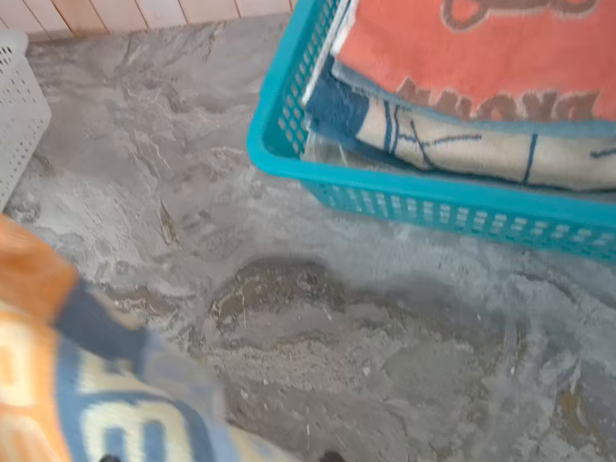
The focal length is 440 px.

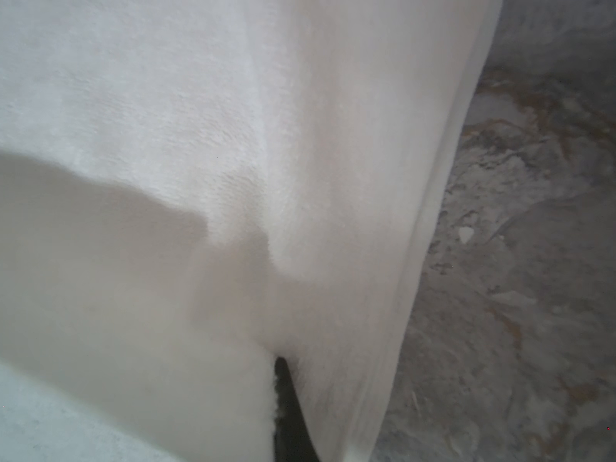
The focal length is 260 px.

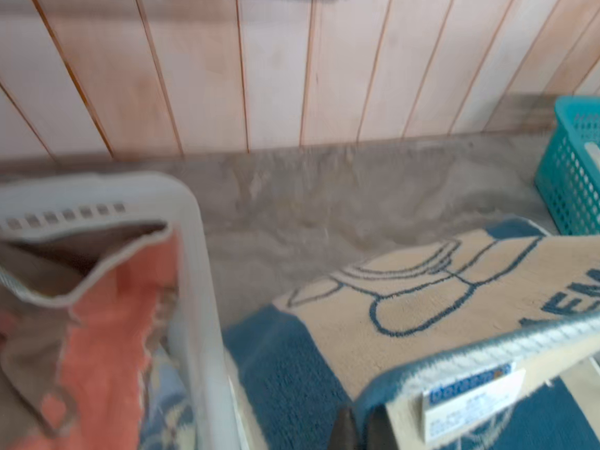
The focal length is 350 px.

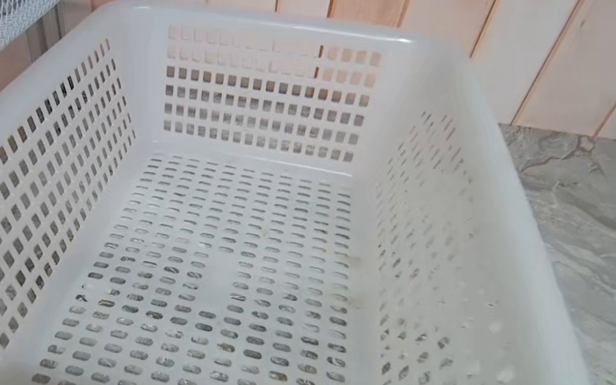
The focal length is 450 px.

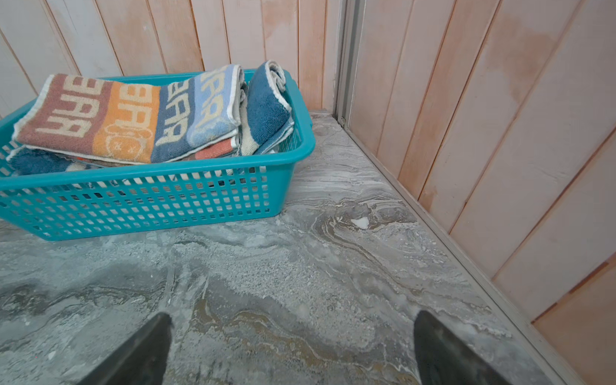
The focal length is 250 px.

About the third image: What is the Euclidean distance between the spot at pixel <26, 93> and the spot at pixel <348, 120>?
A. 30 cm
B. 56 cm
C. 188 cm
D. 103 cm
A. 30 cm
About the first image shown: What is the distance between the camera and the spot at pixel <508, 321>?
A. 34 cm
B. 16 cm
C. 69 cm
A. 34 cm
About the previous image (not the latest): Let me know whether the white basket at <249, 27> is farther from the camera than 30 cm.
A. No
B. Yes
B. Yes
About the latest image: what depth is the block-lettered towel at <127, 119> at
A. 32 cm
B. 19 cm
A. 32 cm
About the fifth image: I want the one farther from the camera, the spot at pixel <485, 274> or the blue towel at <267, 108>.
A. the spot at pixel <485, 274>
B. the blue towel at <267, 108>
A. the spot at pixel <485, 274>
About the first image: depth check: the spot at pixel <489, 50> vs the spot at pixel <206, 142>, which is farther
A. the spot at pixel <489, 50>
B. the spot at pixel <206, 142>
B. the spot at pixel <206, 142>
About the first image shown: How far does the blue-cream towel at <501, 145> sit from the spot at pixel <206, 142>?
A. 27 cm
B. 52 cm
A. 27 cm
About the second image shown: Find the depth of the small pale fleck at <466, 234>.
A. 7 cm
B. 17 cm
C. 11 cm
C. 11 cm
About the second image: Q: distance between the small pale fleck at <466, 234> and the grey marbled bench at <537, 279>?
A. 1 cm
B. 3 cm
B. 3 cm
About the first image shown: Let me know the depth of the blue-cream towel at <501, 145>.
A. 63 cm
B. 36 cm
B. 36 cm
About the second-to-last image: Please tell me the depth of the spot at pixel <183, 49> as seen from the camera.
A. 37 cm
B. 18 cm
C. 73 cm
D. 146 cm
A. 37 cm
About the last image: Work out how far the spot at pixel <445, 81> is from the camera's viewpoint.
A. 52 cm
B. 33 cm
B. 33 cm
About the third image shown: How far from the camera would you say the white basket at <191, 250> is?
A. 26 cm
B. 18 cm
A. 26 cm
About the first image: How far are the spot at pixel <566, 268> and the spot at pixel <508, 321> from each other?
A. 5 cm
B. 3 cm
A. 5 cm
